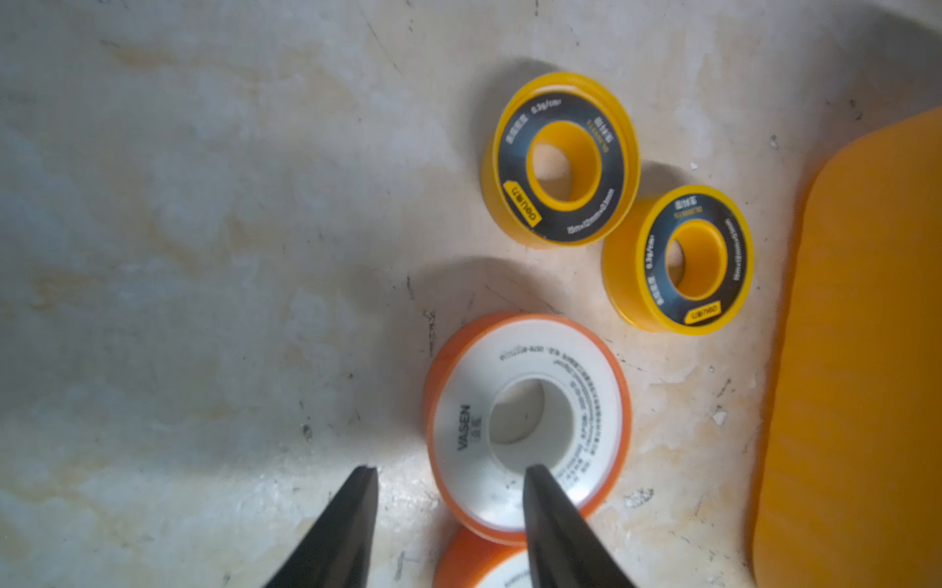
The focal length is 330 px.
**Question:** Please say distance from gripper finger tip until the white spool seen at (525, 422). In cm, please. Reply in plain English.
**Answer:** Measured from the fingertips, the white spool seen at (525, 422) is 4.8 centimetres away.

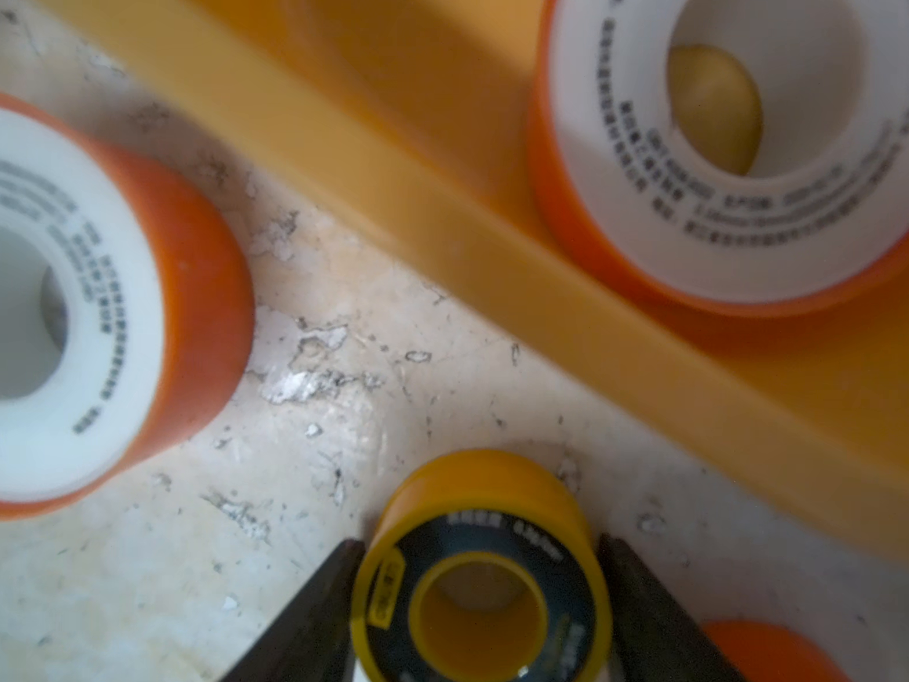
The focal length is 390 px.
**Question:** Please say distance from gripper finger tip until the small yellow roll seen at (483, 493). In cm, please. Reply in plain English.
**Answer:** Measured from the fingertips, the small yellow roll seen at (483, 493) is 2.9 centimetres away.

